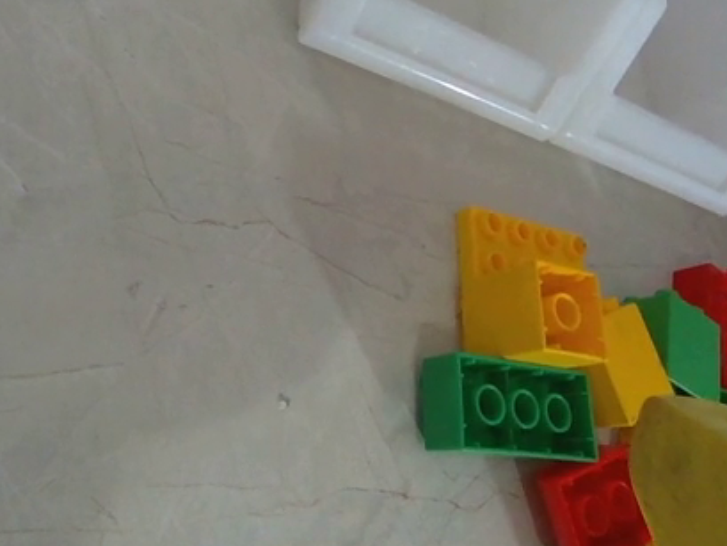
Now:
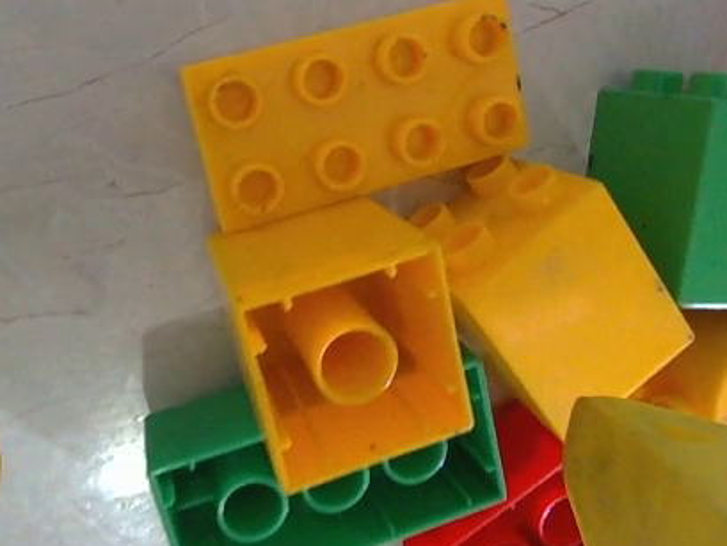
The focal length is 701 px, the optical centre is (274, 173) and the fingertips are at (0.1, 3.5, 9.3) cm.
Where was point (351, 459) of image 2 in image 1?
[567, 351]
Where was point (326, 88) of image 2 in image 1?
[524, 235]
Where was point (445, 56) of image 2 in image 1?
[564, 246]
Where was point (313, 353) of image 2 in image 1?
[553, 297]
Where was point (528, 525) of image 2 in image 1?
[604, 495]
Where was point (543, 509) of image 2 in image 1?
[611, 487]
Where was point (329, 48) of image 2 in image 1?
[525, 223]
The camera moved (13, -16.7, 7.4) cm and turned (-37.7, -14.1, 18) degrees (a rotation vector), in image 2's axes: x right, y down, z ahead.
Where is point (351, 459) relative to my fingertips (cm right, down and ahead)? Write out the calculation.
In image 1: (567, 351)
Lens distortion: small
With the camera's turn undone = (567, 351) rotated by (37.7, 14.1, -18) degrees = (820, -306)
Shift in y = -306 - 459 = -765 px
Pixels from centre = -306 - 173 = -479 px
Depth = (focal length * move down - pixels from centre * move ahead) / shift = (701 * (-16.7) - (-479) * 7.4) / (-765) = (-11706.7 - (-3544.6)) / (-765) = -8162.1 / (-765) = 10.7 cm
Right of the camera = (x - centre x) * depth / focal length = (351 - 274) * 10.7 / 701 = 1.2 cm
Down from the camera = (y - centre y) * depth / focal length = (459 - 173) * 10.7 / 701 = 4.4 cm
Offset = (right, down, depth) - fingertips = (1.2, 4.4, 10.7) - (0.1, 3.5, 9.3) = (1.1, 0.9, 1.4) cm
Would the fingertips close on that exact spot? maybe
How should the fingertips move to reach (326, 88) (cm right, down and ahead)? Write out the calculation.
In image 1: (524, 235)
Lens distortion: small
With the camera's turn undone = (524, 235) rotated by (37.7, 14.1, -18) degrees = (760, -467)
Shift in y = -467 - 88 = -555 px
Pixels from centre = -467 - 173 = -640 px
Depth = (focal length * move down - pixels from centre * move ahead) / shift = (701 * (-16.7) - (-640) * 7.4) / (-555) = (-11706.7 - (-4736)) / (-555) = -6970.7 / (-555) = 12.6 cm
Right of the camera = (x - centre x) * depth / focal length = (326 - 274) * 12.6 / 701 = 0.9 cm
Down from the camera = (y - centre y) * depth / focal length = (88 - 173) * 12.6 / 701 = -1.5 cm
Offset = (right, down, depth) - fingertips = (0.9, -1.5, 12.6) - (0.1, 3.5, 9.3) = (0.8, -5.0, 3.3) cm
Would the fingertips close on that exact spot? no
